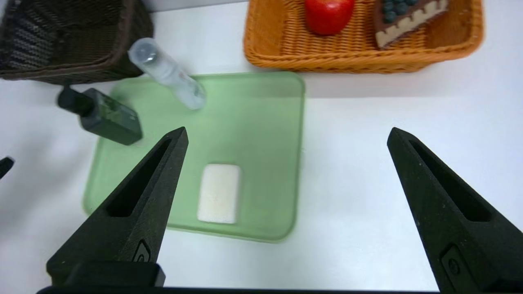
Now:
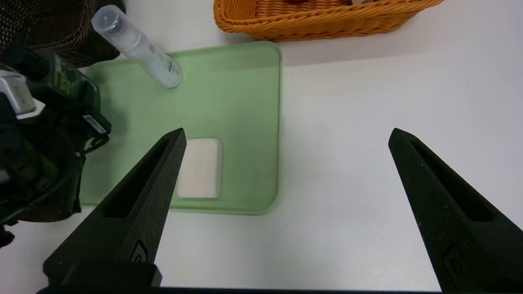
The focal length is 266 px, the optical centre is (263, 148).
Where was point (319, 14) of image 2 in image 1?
[347, 57]
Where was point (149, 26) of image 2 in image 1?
[176, 46]
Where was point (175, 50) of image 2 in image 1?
[202, 72]
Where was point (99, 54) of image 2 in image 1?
[128, 72]
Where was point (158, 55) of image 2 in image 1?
[187, 82]
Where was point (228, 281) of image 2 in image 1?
out of view
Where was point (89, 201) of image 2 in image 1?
hidden
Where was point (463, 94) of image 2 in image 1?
[483, 140]
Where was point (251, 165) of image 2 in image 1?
[270, 193]
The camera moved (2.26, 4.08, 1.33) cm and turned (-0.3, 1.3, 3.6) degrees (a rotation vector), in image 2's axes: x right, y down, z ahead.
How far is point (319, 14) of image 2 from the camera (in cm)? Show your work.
In image 1: (347, 57)
Lens distortion: small
With the camera's turn undone = (347, 57) rotated by (0.3, -1.3, -3.6) degrees = (335, 51)
Disparity in y = 51 - 14 = 37 px
Pixels from centre = 51 - 148 = -97 px
Depth = (focal length * move down - pixels from centre * move ahead) / disparity = (266 * 4.08 - (-97) * 1.33) / 37 = (1085.28 - (-129.01)) / 37 = 1214.29 / 37 = 32.8 cm
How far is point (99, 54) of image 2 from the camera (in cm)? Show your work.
In image 1: (128, 72)
Lens distortion: small
With the camera's turn undone = (128, 72) rotated by (0.3, -1.3, -3.6) degrees = (115, 79)
Disparity in y = 79 - 54 = 25 px
Pixels from centre = 79 - 148 = -69 px
Depth = (focal length * move down - pixels from centre * move ahead) / disparity = (266 * 4.08 - (-69) * 1.33) / 25 = (1085.28 - (-91.77)) / 25 = 1177.05 / 25 = 47.1 cm
